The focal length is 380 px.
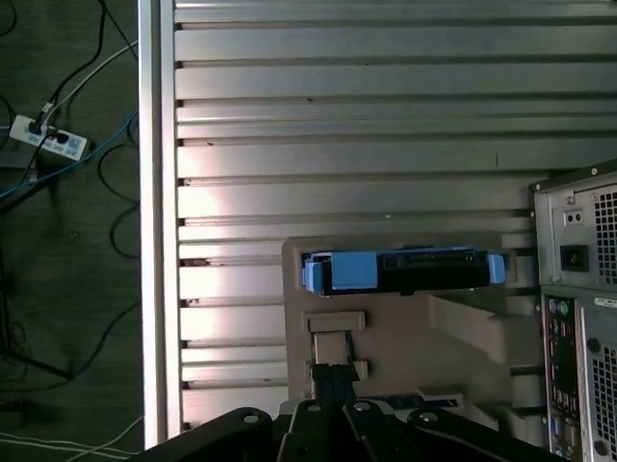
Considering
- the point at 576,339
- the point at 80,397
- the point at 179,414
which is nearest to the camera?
the point at 576,339

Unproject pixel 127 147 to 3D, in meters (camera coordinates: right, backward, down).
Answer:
(-0.570, -1.215, -0.281)

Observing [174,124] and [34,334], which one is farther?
[34,334]

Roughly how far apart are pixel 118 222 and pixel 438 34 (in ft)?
3.624

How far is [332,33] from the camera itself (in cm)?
38.9

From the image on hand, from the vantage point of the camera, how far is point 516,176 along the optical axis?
1.269ft

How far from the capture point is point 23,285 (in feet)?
3.880

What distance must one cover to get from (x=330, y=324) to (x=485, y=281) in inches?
6.70

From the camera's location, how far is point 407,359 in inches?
14.52

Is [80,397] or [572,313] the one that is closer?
[572,313]

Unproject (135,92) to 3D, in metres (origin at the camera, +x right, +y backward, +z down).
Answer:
(-0.551, -1.225, -0.461)

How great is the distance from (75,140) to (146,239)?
1049 mm

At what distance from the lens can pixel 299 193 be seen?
0.382 metres

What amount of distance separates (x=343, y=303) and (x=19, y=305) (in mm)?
1244

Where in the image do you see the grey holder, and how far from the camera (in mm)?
(463, 337), 303 mm

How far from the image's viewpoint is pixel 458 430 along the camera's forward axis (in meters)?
0.098

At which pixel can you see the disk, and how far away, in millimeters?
(399,271), 223 millimeters

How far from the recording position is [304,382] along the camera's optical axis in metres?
0.364

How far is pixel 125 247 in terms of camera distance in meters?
1.200
